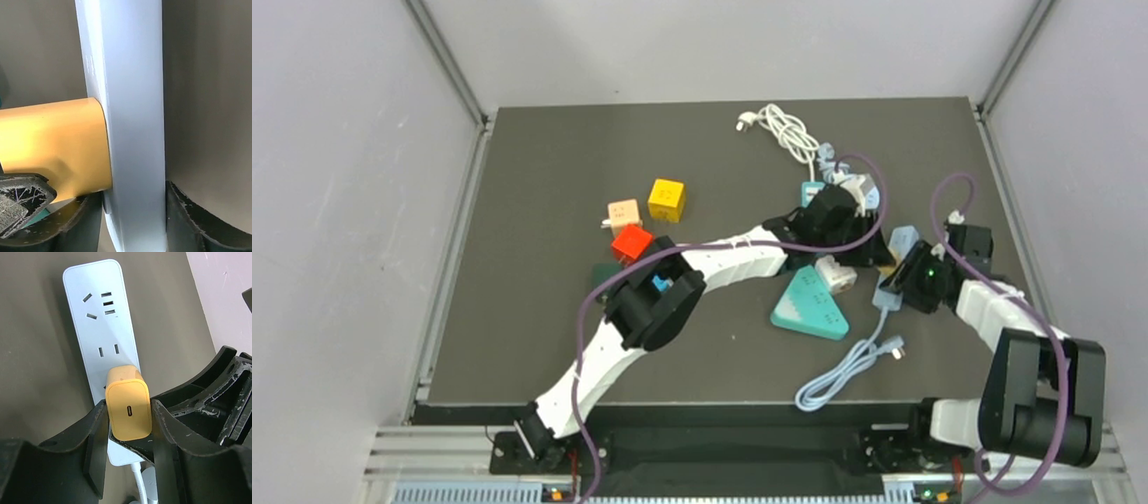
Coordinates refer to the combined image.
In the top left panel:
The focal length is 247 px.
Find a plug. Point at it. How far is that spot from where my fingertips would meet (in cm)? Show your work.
Where the fingertips would meet: pixel (133, 186), depth ~ 14.9 cm
Plug: pixel (45, 145), depth ~ 9.5 cm
Forward = object depth - fingertip depth = 9.5 - 14.9 = -5.4 cm
Right of the fingertips ~ -3.3 cm
Down from the fingertips ~ -2.3 cm
Straight-line distance = sqrt(forward**2 + right**2 + down**2) = sqrt((-5.4)**2 + (-3.3)**2 + (-2.3)**2) = 6.7 cm
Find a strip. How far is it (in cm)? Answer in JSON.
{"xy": [127, 94], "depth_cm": 9.6}
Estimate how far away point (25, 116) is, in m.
0.095
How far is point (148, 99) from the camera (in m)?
0.099
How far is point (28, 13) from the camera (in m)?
0.156
